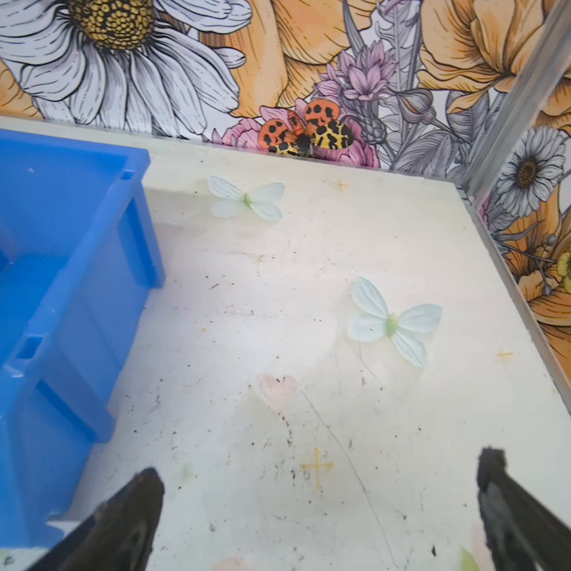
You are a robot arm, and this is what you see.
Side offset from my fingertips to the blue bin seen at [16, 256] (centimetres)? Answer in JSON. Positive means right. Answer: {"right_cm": -28.6}
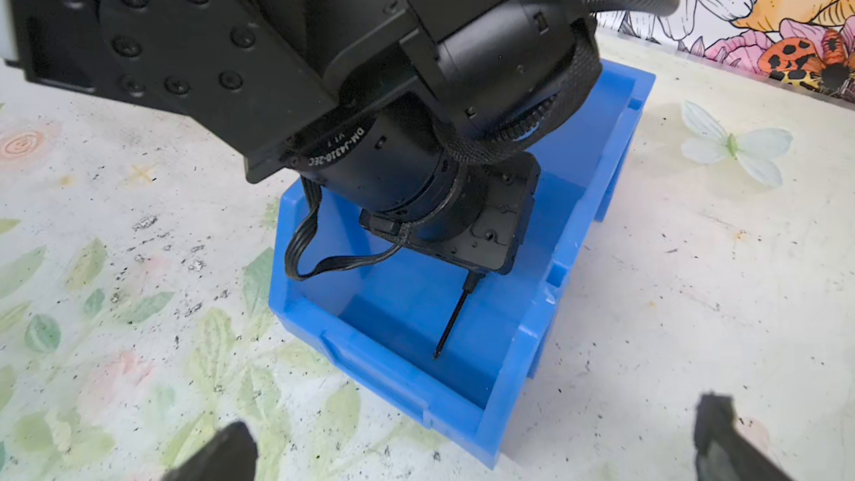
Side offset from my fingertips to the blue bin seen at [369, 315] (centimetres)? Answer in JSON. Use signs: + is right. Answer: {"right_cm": -7.2}
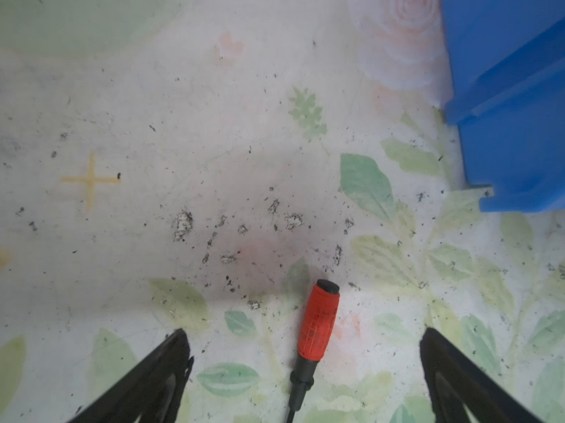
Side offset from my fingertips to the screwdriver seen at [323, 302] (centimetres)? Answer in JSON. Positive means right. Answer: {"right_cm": 1.0}
